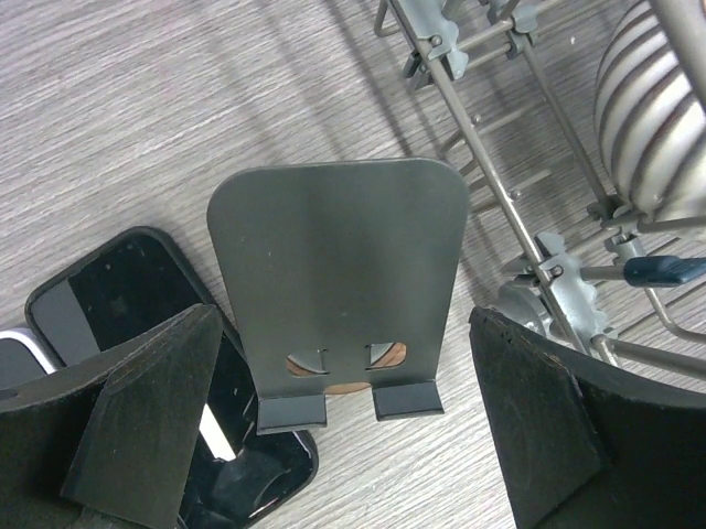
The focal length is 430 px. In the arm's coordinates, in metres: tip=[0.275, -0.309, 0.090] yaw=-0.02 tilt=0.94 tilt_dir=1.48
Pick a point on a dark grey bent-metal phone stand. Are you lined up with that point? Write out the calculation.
Dark grey bent-metal phone stand: at (337, 254)
Going straight down, the gripper lands at: (344, 319)
Gap right in the picture ≈ -0.005 m
Gap up in the picture ≈ 0.020 m
Picture right, in the arm's axes = (cos(yaw), sin(yaw)) = (cos(-0.02), sin(-0.02)) = (1.000, -0.020)
Picture up, in the arm's axes = (-sin(yaw), cos(yaw)) = (0.020, 1.000)
Move = gap right × picture right + gap up × picture up = -0.005 × (1.000, -0.020) + 0.020 × (0.020, 1.000) = (-0.005, 0.020) m
New position = tip + move = (0.275, -0.309) + (-0.005, 0.020) = (0.270, -0.289) m
Distance to move = √((-0.005)² + 0.020²) = 0.021 m
Lined up (within 0.02 m)? 0.021 ≥ 0.02, so no
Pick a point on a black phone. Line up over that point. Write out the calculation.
Black phone: at (138, 280)
Going straight down, the gripper lands at: (344, 319)
Gap right in the picture ≈ -0.092 m
Gap up in the picture ≈ 0.014 m
Picture right, in the arm's axes = (cos(yaw), sin(yaw)) = (cos(-0.02), sin(-0.02)) = (1.000, -0.020)
Picture up, in the arm's axes = (-sin(yaw), cos(yaw)) = (0.020, 1.000)
Move = gap right × picture right + gap up × picture up = -0.092 × (1.000, -0.020) + 0.014 × (0.020, 1.000) = (-0.092, 0.016) m
New position = tip + move = (0.275, -0.309) + (-0.092, 0.016) = (0.183, -0.293) m
Distance to move = √((-0.092)² + 0.016²) = 0.093 m
Already lined up (within 0.02 m)? 0.093 ≥ 0.02, so no
